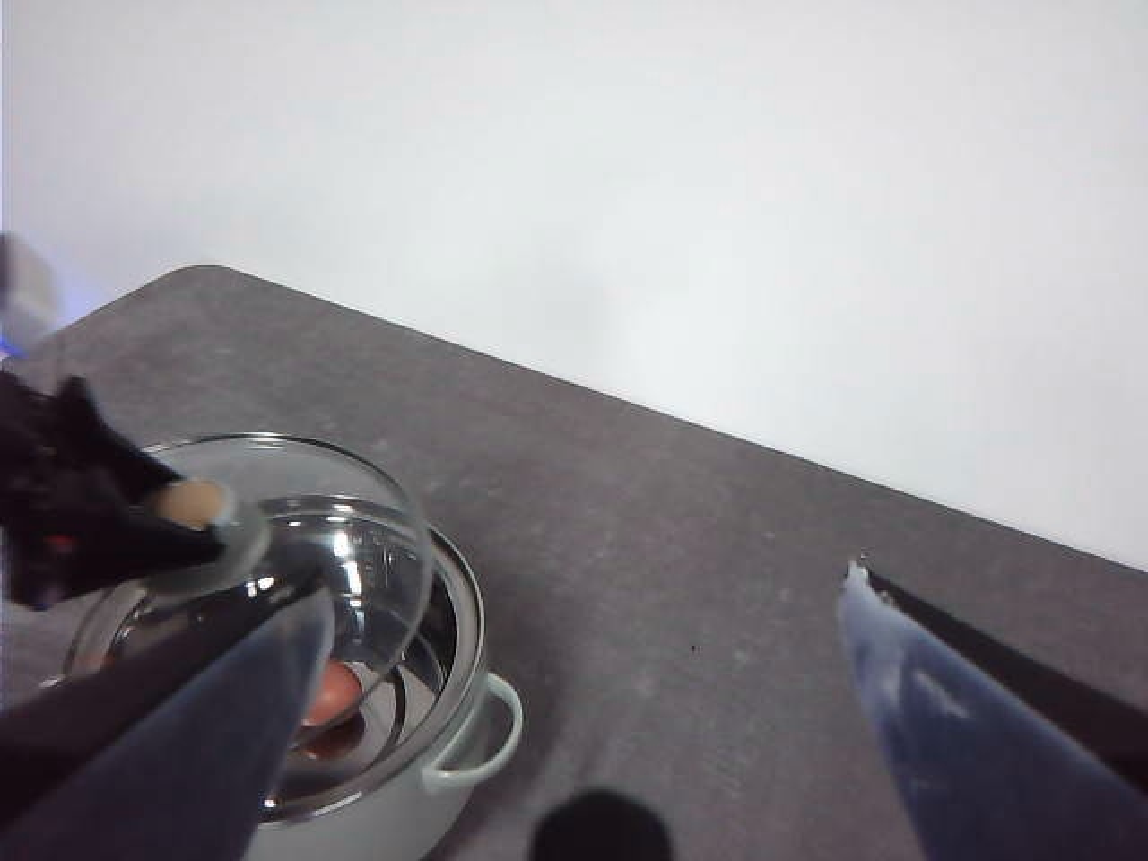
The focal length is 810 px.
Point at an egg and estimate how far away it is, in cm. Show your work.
Location: (341, 689)
Edge pixels: (325, 721), (349, 667)
Apparent size = √((349 - 325)² + (721 - 667)²) = 59 px
Real size ≈ 3.7 cm
Depth = focal length × real size / apparent size = 810 × 3.7 / 59 = 50.8 cm
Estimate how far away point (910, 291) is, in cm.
71.8
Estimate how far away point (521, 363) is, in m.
0.95
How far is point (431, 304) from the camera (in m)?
0.96
